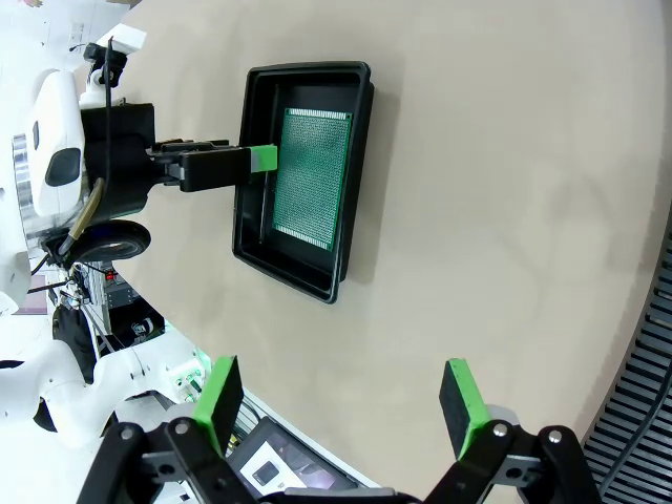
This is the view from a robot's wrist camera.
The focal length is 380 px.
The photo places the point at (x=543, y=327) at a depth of 22.1 cm.
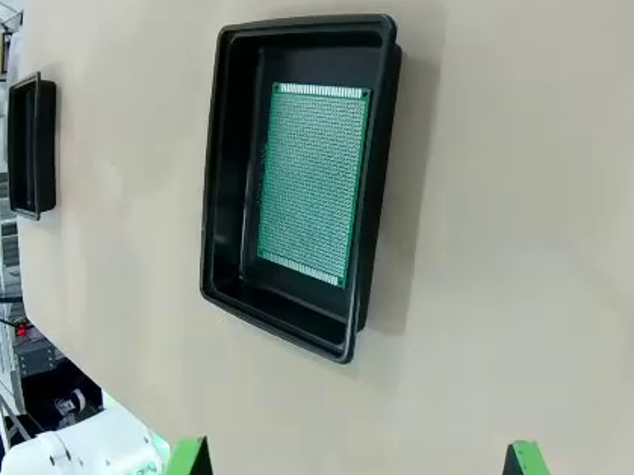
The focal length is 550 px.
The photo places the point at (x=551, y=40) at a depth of 22.7 cm.
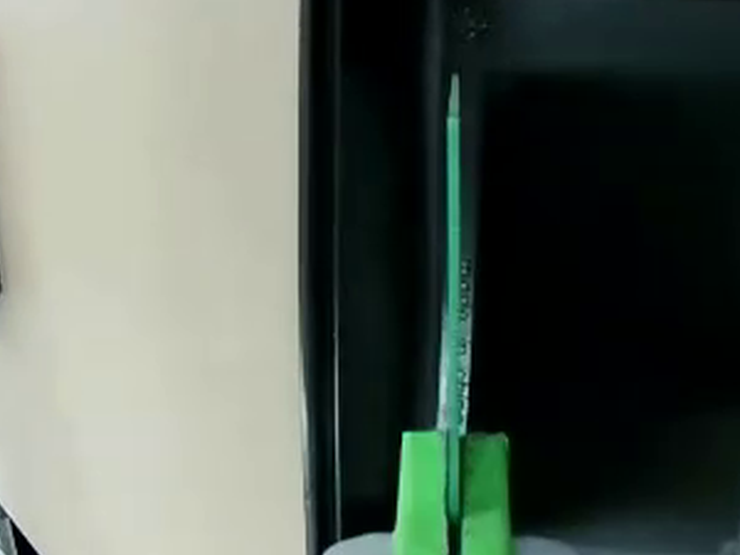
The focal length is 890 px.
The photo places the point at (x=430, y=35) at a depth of 19.9 cm.
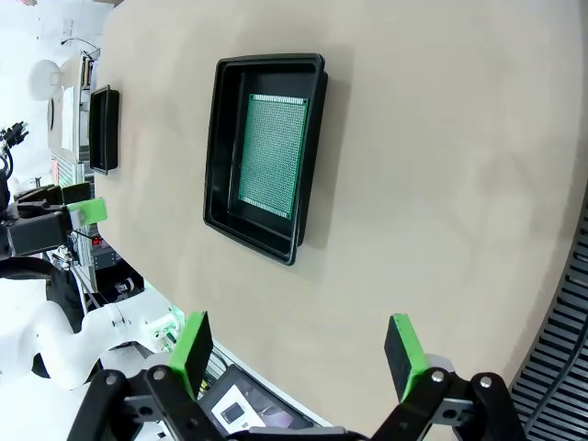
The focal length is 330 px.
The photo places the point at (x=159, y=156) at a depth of 49.0 cm.
